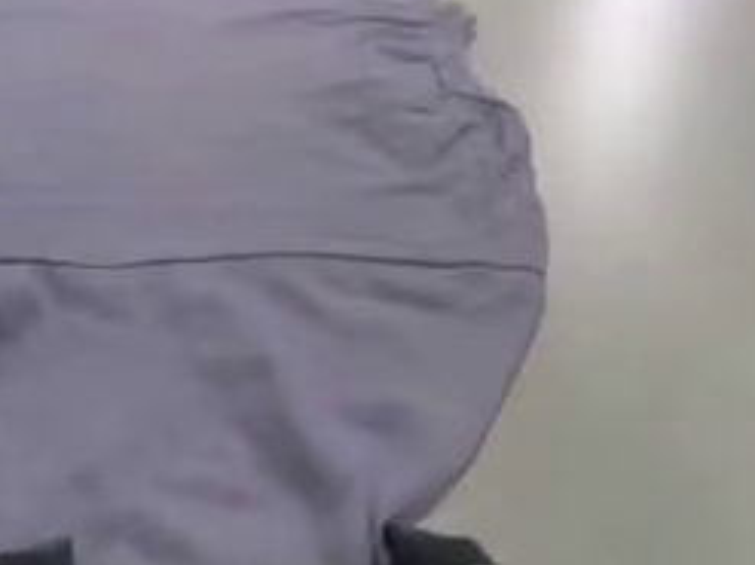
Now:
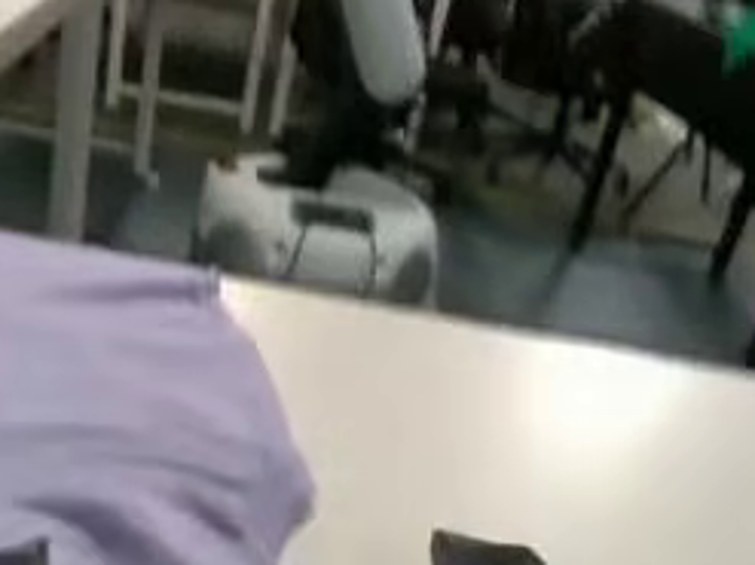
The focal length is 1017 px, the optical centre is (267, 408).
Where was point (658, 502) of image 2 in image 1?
[731, 8]
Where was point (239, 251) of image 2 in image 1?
hidden
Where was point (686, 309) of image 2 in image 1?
hidden
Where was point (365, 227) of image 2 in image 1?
out of view
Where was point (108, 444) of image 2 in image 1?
[320, 26]
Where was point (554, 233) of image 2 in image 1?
out of view
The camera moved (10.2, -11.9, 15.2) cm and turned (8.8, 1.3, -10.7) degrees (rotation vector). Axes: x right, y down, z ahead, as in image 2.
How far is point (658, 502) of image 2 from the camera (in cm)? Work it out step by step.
In image 1: (731, 8)
Lens distortion: small
Corrected for the turn = (731, 8) rotated by (-8.8, -1.3, 10.7) degrees = (734, 266)
Parallax in y = 266 - 502 = -236 px
Pixels from centre = 266 - 408 = -142 px
Depth = (focal length * move down - pixels from centre * move ahead) / parallax = (1017 * (-11.9) - (-142) * 15.2) / (-236) = (-12102.3 - (-2158.4)) / (-236) = -9943.9 / (-236) = 42.1 cm
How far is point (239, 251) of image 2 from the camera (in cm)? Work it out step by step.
In image 1: hidden, so can't triangulate
Estimated depth ≈ 218.6 cm
